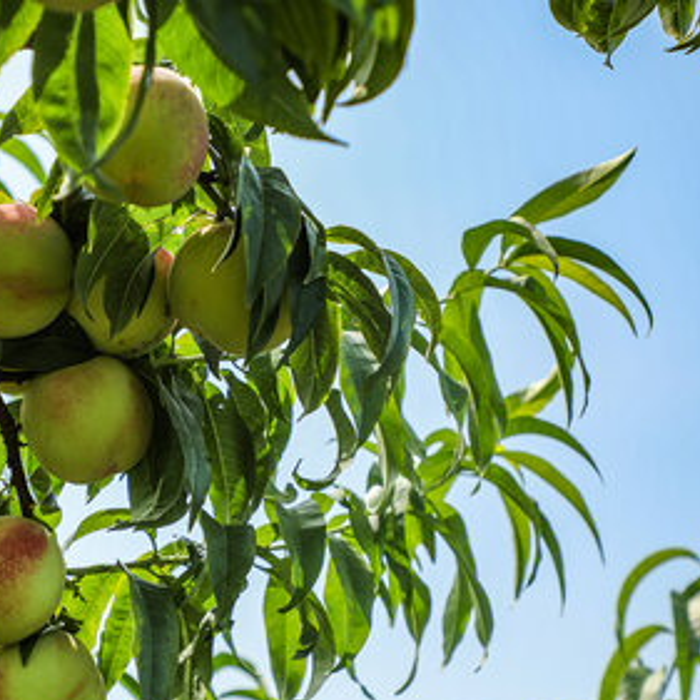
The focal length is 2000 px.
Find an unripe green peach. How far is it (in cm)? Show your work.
Location: (158, 143)
Edge pixels: (138, 203), (183, 78)
Size in the image = √((183 − 138)² + (203 − 78)²) = 133 px
Actual size ≈ 6.2 cm
Depth = focal length × actual size / size in the image = 2000 × 6.2 / 133 = 93.2 cm
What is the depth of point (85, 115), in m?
0.838
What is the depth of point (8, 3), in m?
0.839
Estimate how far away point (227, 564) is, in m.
1.014
